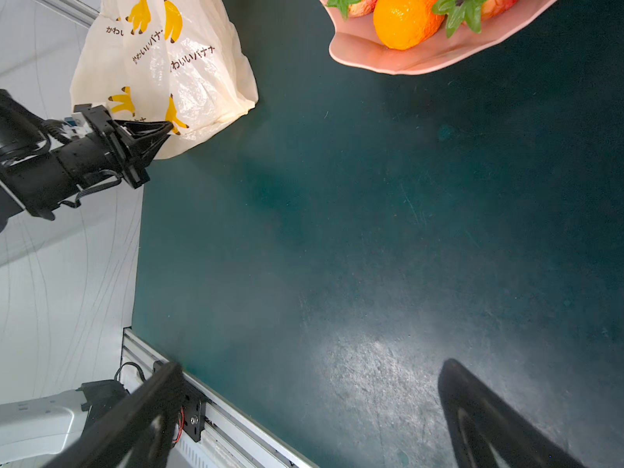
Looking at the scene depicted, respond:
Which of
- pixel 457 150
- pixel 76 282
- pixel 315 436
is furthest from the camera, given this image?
pixel 76 282

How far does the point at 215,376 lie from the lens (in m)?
0.44

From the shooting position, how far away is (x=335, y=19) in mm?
252

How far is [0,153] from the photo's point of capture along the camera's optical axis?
276 mm

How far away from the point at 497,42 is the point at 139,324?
2.627 feet

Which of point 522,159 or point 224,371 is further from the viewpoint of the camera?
point 224,371

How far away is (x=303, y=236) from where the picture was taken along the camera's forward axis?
1.108ft

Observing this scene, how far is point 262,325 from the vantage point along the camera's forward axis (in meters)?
0.37

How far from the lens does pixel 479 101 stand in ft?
0.74

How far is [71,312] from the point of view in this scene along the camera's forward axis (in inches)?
24.25

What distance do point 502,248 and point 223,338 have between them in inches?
15.60

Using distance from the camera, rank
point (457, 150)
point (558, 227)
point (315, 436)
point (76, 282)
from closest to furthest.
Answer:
point (558, 227)
point (457, 150)
point (315, 436)
point (76, 282)

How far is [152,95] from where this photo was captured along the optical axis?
390mm

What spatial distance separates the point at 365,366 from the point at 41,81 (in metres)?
0.83

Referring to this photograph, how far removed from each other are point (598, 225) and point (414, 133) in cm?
14.9

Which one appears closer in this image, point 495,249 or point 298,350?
point 495,249

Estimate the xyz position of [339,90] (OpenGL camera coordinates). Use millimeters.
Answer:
(34, 164, -315)

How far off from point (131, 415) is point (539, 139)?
27.9 cm

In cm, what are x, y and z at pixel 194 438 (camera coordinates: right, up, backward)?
(-20.1, -32.6, -45.4)

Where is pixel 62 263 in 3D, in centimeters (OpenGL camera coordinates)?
(-57.7, -6.2, -59.4)

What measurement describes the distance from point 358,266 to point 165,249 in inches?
18.84

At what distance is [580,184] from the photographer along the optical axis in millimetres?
186

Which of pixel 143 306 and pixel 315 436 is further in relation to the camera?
pixel 143 306
